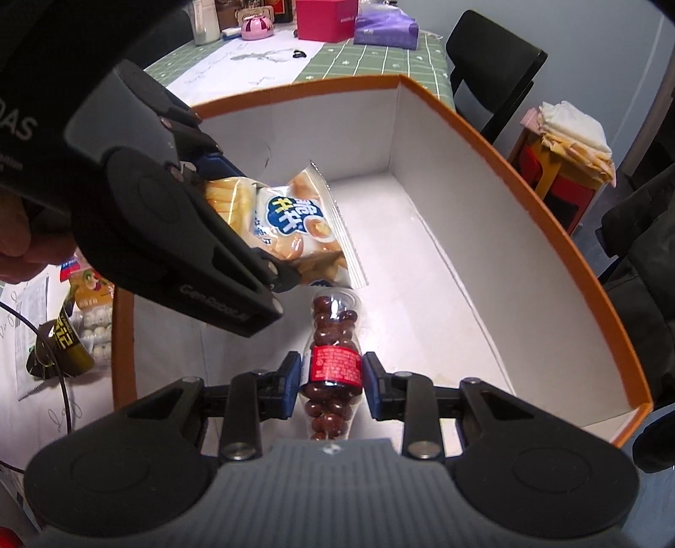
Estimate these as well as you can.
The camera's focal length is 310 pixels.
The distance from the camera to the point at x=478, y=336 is 0.22 m.
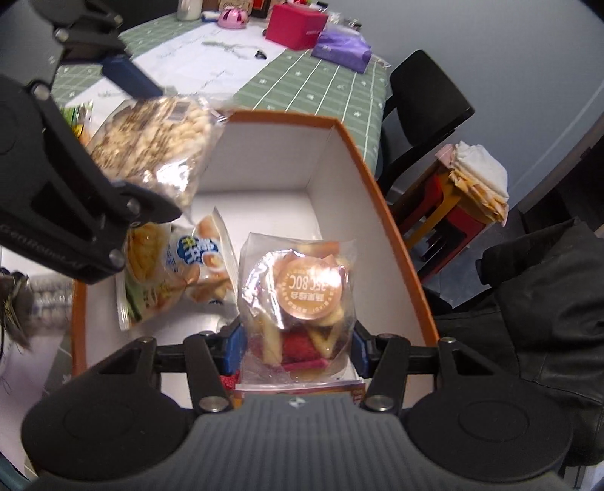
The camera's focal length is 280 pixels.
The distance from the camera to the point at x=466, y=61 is 0.70 m.
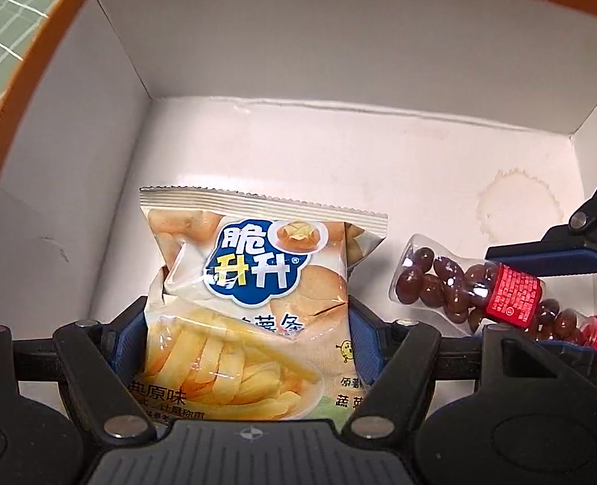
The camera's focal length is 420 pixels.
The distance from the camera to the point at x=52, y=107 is 0.16 m.
